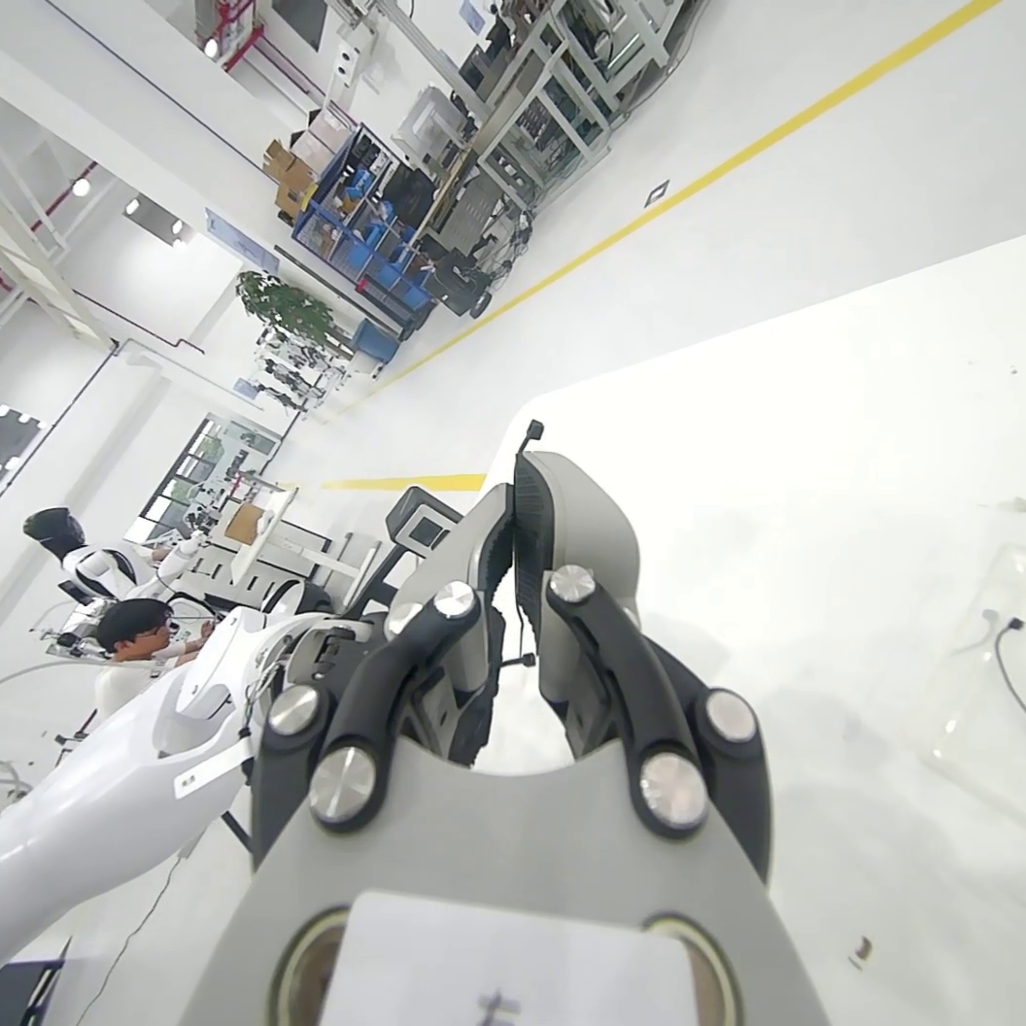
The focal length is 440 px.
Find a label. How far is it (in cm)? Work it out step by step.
Location: (417, 960)
Edges: (338, 958), (687, 958)
Apparent size = 687 - 338 = 349 px
Real size ≈ 3.4 cm
Depth = focal length × real size / apparent size = 440 × 3.4 / 349 = 4.3 cm
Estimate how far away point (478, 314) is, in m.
3.651
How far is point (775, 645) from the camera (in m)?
0.252
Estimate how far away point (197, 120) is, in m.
3.934
